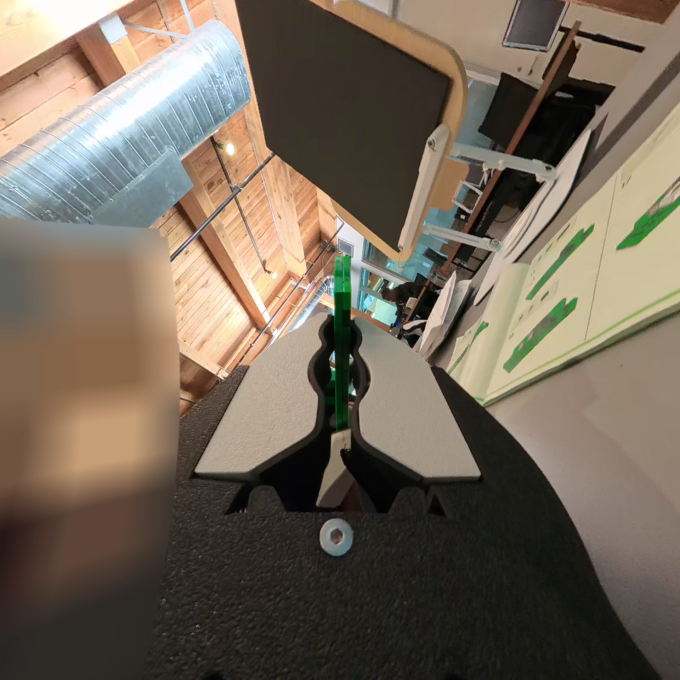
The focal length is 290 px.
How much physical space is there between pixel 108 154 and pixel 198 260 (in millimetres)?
2133

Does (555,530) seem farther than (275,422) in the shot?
No

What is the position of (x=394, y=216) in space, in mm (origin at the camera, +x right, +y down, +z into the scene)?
(98, -222, 512)

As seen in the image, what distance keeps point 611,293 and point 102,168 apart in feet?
7.14

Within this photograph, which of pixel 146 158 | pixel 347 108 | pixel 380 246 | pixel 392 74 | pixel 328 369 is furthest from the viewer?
pixel 146 158

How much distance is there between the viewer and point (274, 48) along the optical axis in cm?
47.7

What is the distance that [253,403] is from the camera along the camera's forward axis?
0.08 metres

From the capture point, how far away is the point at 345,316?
0.371 feet

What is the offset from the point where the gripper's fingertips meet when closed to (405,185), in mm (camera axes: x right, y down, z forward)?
(102, -232, 302)

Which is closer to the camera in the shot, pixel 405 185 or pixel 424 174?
pixel 424 174

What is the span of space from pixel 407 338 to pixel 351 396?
2.630ft

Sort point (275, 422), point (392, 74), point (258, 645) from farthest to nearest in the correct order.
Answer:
1. point (392, 74)
2. point (275, 422)
3. point (258, 645)

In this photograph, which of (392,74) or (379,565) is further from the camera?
(392,74)

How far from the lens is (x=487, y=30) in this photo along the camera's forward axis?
8.750 feet

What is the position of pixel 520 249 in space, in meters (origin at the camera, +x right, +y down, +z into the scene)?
(0.238, -0.118, 0.375)

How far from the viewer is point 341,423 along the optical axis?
0.505 ft

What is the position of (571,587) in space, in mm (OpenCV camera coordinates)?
(38, 41, 47)

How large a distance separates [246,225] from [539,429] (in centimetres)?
441.0

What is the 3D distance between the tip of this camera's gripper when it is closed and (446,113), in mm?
351

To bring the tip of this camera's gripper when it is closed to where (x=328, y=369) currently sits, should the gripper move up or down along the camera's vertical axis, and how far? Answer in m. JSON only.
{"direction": "down", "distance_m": 0.021}

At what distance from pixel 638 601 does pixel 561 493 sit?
4.2cm

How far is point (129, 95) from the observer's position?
155.6cm

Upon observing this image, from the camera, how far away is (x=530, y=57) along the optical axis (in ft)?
8.75

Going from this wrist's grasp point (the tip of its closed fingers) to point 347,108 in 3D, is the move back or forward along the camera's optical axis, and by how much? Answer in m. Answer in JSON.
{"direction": "forward", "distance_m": 0.296}

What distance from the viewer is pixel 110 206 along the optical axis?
164.2 cm

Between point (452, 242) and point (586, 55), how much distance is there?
2.67 m

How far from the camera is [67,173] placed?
1430mm
